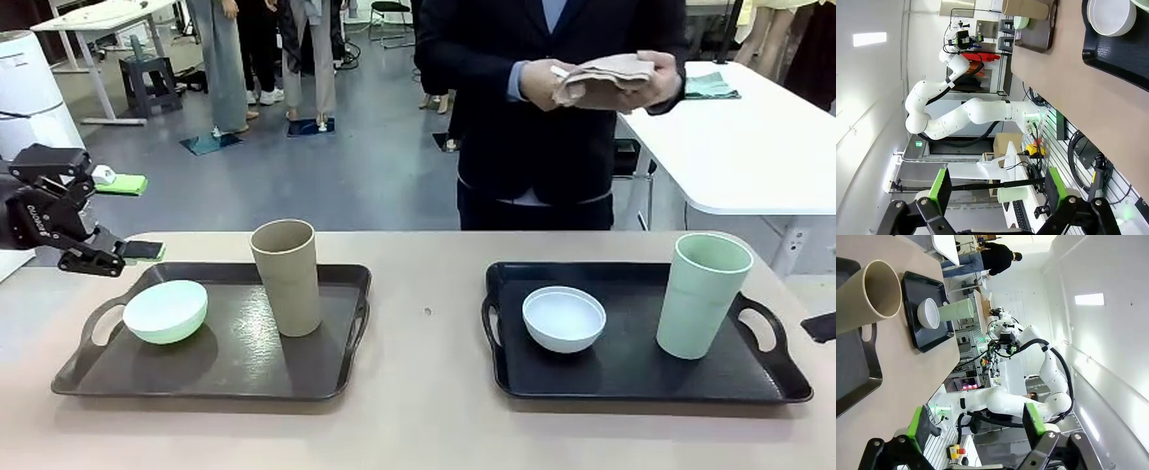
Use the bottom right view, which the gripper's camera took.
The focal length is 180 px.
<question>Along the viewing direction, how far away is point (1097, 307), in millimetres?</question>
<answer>From the lens, point (1097, 307) is about 2504 millimetres away.</answer>
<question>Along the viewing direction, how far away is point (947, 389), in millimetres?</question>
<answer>From the lens, point (947, 389) is about 2982 millimetres away.</answer>
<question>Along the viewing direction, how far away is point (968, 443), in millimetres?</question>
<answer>From the lens, point (968, 443) is about 1116 millimetres away.</answer>
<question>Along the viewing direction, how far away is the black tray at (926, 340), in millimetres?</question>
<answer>From the lens, the black tray at (926, 340) is about 649 millimetres away.</answer>
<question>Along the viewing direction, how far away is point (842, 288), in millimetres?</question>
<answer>From the lens, point (842, 288) is about 172 millimetres away.</answer>
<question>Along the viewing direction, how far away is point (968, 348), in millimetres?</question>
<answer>From the lens, point (968, 348) is about 2461 millimetres away.</answer>
